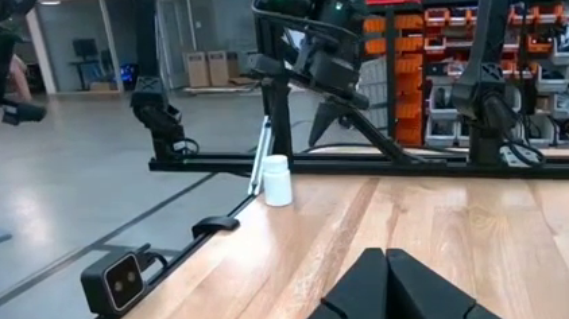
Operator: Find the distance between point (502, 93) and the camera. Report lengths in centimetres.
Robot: 64.8 cm.
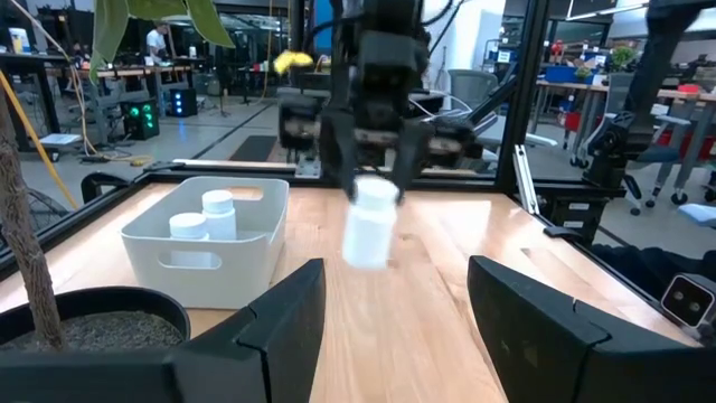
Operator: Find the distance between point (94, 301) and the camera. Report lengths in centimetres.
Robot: 24.4 cm.
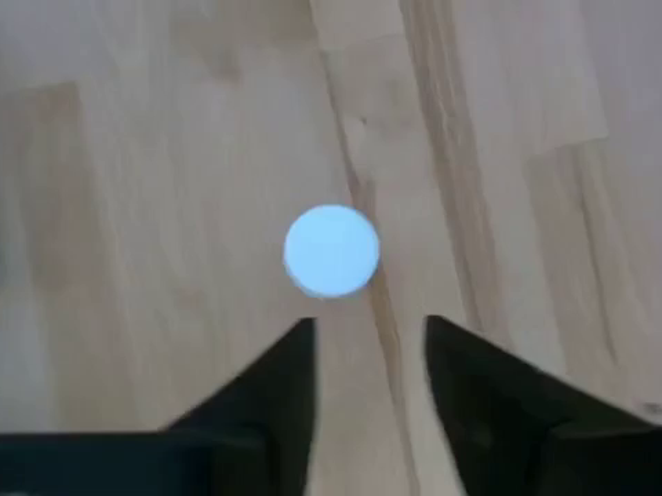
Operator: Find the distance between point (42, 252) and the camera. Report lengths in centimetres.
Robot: 25.1 cm.
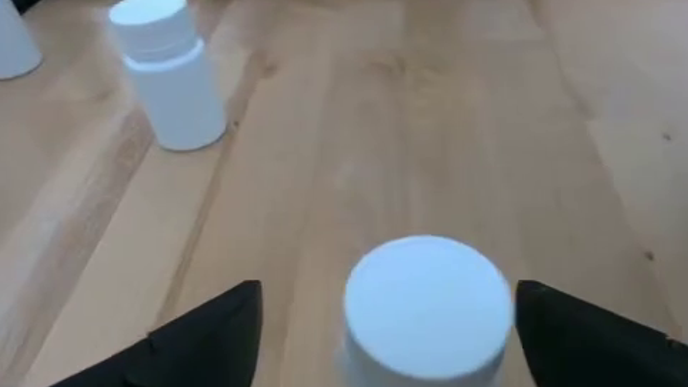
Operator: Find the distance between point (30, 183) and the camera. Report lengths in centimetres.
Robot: 23.5 cm.
